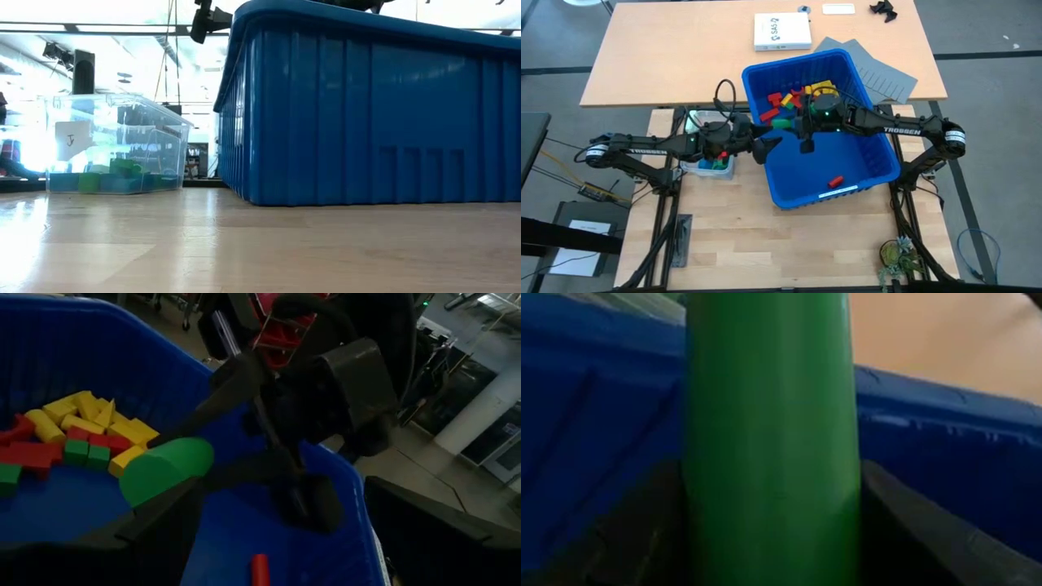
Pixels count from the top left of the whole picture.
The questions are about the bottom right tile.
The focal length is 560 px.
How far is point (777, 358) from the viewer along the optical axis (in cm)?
8.8

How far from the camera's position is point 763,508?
0.083 metres

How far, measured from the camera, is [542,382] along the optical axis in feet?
0.588

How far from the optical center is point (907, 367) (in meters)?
0.795

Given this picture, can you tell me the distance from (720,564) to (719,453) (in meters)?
0.017

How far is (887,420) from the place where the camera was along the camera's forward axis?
0.267m

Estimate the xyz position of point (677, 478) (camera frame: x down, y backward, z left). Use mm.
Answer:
(7, -92, 18)

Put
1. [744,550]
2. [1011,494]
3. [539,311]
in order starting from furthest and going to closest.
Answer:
[1011,494] → [539,311] → [744,550]

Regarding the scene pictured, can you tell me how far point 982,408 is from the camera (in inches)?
11.92

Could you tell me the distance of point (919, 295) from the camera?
960mm

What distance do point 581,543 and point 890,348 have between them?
755 mm

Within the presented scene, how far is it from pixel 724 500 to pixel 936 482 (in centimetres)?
27.9

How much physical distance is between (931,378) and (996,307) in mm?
469

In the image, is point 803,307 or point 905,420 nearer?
point 803,307

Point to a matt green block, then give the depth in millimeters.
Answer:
(768, 410), 86 millimeters

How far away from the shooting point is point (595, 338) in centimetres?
17.5

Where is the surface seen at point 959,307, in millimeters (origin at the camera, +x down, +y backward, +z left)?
(-243, -1042, -321)

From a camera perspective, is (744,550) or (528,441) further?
(528,441)
